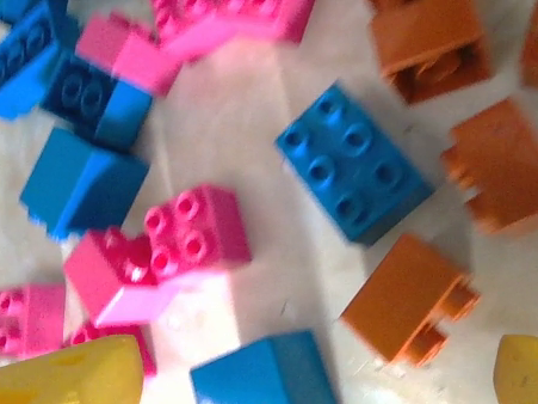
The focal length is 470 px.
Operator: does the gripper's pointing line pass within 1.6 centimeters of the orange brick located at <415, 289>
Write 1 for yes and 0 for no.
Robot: 0
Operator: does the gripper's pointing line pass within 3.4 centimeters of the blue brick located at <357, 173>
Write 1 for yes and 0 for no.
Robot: 1
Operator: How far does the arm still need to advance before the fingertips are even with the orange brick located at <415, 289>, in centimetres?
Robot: 3.2 centimeters
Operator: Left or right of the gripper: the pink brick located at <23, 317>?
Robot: Left
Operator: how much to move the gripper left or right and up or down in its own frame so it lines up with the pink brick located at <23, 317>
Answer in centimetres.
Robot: Left 13.1 centimeters / down 7.2 centimeters
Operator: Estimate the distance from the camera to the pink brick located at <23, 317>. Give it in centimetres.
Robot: 20.7 centimeters
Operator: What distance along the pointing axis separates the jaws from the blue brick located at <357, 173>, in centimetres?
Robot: 6.9 centimeters
